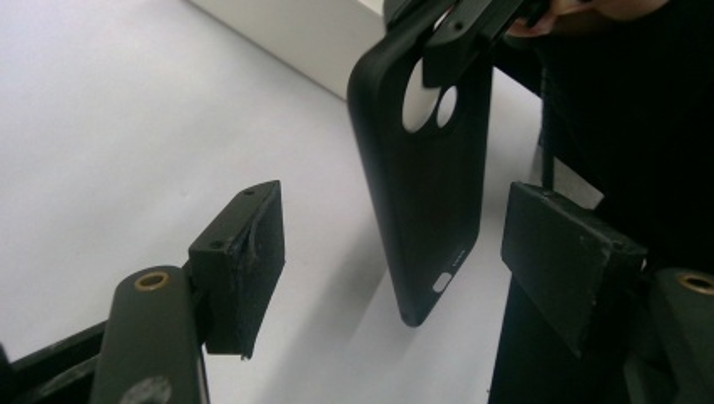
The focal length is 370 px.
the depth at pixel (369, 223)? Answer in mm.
287 mm

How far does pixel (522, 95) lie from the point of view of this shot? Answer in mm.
483 mm

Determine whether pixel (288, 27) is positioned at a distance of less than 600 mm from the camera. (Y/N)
Y

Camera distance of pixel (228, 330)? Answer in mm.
77 mm

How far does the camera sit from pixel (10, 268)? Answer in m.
0.188 m

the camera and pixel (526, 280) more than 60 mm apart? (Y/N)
Y

